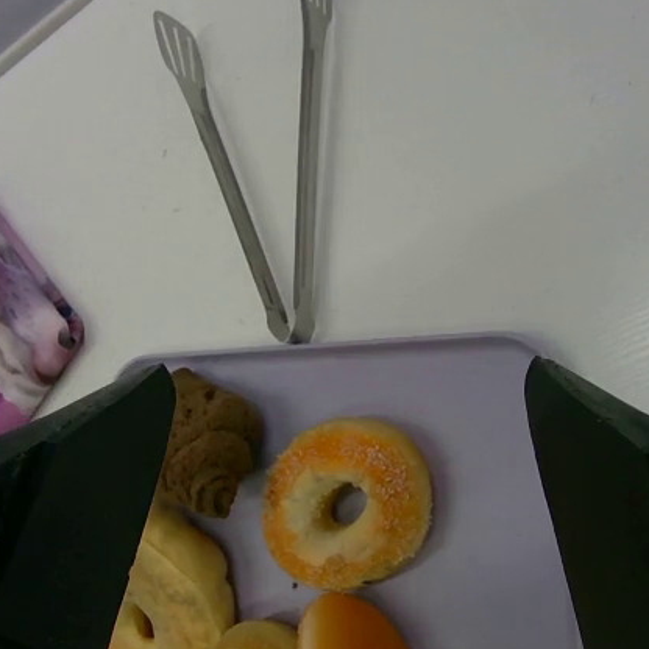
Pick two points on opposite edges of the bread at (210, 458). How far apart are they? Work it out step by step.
Physical span ~ 7.1 cm
Endpoints: (203, 516), (219, 387)
Span in pixels = sqrt((219 - 203)**2 + (516 - 387)**2) = 130 px
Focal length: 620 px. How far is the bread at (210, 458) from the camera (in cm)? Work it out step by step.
Distance from the camera = focal length * physical span / span in pixels = 620 * 7.1 / 130 = 33.9 cm
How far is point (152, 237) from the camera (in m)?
0.455
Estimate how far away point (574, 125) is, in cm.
33.1
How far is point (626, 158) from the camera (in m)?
0.316
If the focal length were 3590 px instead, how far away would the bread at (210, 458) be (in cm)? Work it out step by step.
Distance from the camera = focal length * physical span / span in pixels = 3590 * 7.1 / 130 = 196.1 cm
